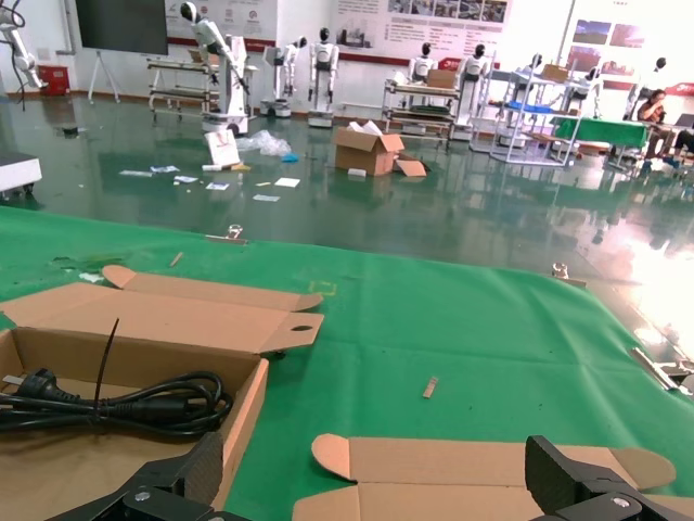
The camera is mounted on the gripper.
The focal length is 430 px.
what is distance between the spot at x=64, y=28 and the spot at x=2, y=252
A: 411.5 cm
B: 237.9 cm
C: 712.0 cm
D: 1231.7 cm
=> C
What's the z-distance of the spot at x=213, y=339 from the camera?
A: 41.1 cm
B: 6.5 cm
C: 22.3 cm
D: 12.1 cm
=> A
Is the spot at x=149, y=418 more distant from the camera than 14 cm?
A: Yes
B: No
=> A
